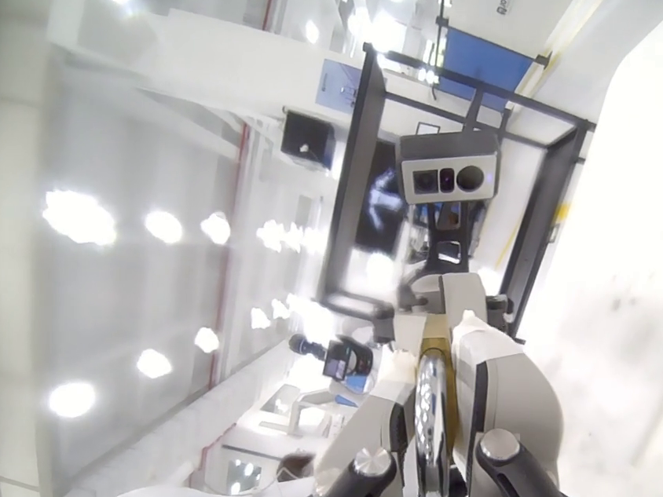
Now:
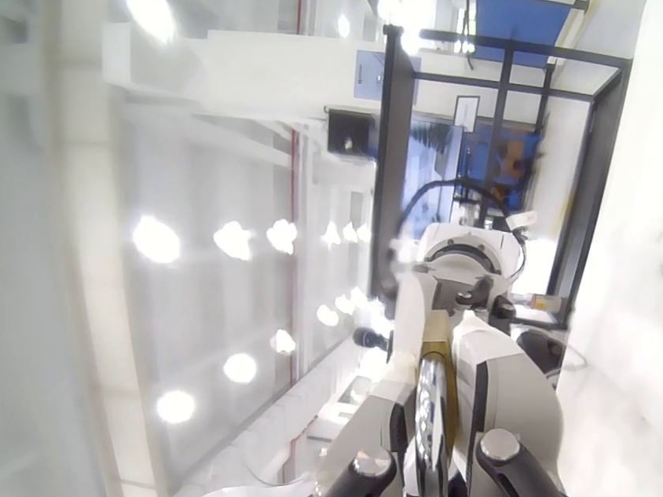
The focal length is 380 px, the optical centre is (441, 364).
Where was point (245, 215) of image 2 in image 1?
[181, 202]
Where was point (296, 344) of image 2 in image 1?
[221, 344]
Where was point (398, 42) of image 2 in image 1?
[375, 61]
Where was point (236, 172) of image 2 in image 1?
[177, 155]
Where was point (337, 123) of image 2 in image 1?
[294, 125]
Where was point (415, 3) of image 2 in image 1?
[385, 25]
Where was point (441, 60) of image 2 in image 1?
[406, 84]
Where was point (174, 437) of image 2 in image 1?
[67, 434]
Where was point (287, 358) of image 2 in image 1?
[209, 358]
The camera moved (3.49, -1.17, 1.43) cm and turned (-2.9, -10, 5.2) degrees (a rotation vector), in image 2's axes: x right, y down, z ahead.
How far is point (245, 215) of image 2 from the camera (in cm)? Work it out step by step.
Match in image 1: (181, 202)
Lens distortion: too large to triangulate
Estimated depth ≈ 445.0 cm
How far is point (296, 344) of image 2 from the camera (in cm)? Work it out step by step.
Match in image 1: (221, 344)
Lens distortion: small
Corrected for the turn = (221, 344) rotated by (2.9, 10, -5.2) degrees = (300, 343)
Disparity in x = 300 - 296 = 4 px, too small to triangulate
Estimated depth ≈ 568.7 cm
